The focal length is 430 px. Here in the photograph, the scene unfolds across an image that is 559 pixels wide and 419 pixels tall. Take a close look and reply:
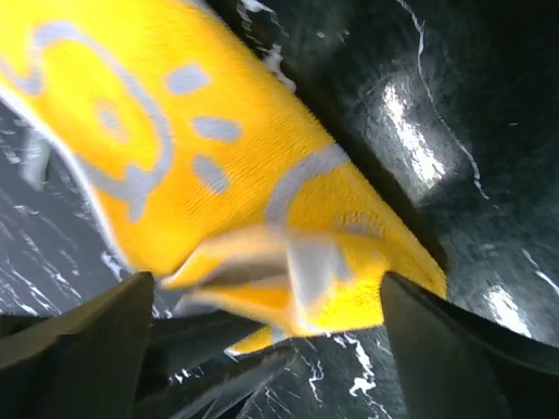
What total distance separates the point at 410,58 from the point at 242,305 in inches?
4.61

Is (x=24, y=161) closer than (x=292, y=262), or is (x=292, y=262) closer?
(x=292, y=262)

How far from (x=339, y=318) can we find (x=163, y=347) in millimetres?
84

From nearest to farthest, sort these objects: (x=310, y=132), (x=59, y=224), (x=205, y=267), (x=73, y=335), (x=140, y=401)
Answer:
1. (x=73, y=335)
2. (x=310, y=132)
3. (x=140, y=401)
4. (x=205, y=267)
5. (x=59, y=224)

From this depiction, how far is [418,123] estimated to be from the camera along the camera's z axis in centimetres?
13.0

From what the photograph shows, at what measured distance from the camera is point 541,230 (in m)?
0.13

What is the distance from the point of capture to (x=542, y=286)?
0.14 meters

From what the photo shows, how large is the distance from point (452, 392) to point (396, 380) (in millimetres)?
126

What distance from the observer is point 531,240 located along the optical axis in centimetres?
13.4

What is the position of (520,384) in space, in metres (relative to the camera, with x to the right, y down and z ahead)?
(0.039, 0.028, 0.067)

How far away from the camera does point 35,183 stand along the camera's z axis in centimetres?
26.1

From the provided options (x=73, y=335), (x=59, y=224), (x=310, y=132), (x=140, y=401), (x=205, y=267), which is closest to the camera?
(x=73, y=335)

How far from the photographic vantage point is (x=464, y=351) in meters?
0.09

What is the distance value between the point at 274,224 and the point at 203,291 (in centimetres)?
5.6

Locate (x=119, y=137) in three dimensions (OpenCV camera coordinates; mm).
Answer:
(-67, -30, 179)

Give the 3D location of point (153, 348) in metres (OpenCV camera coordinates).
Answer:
(-0.056, 0.062, 0.186)

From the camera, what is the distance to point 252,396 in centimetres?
20.4

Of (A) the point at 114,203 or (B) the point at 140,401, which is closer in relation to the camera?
(B) the point at 140,401

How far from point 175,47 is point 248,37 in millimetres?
26

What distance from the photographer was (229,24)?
14.0 cm

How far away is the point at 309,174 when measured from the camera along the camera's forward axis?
0.15 m

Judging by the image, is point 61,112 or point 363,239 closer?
point 363,239

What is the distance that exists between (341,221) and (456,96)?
55 mm
